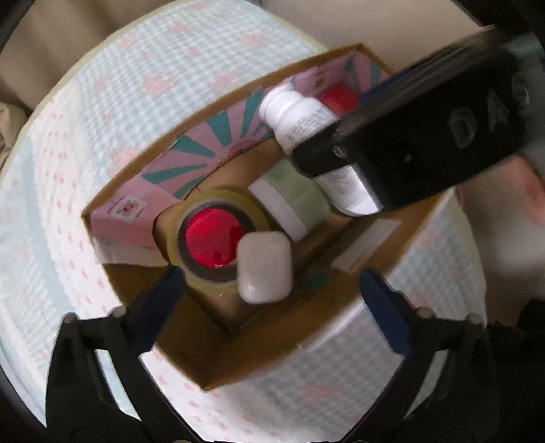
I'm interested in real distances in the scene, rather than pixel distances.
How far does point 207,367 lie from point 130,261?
0.119 metres

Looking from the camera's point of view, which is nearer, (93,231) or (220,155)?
(93,231)

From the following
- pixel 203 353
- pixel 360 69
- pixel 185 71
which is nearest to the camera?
pixel 203 353

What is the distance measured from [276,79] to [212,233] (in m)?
0.149

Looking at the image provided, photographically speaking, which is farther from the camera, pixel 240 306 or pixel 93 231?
pixel 240 306

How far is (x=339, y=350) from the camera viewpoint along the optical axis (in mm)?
206

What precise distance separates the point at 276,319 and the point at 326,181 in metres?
0.128

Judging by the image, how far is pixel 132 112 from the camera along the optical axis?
0.243m

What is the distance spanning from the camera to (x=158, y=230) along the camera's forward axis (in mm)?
215

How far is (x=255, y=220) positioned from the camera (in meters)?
0.196

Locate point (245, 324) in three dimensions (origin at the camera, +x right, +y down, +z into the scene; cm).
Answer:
(-2.9, 12.4, 20.3)

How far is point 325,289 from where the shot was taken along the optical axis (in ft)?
0.509

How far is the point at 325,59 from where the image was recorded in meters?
0.155

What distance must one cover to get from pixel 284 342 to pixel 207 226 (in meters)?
0.122

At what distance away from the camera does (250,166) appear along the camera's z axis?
0.230 metres

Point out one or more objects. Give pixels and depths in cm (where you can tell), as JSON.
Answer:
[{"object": "pale green jar", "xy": [293, 201]}, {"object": "red core", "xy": [213, 237], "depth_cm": 18.9}, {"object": "white earbud case", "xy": [264, 268]}, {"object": "cardboard box", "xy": [259, 361], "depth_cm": 11.6}]

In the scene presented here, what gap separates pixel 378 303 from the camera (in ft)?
0.284

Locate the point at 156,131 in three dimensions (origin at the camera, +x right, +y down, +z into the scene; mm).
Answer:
(-157, -109, 238)
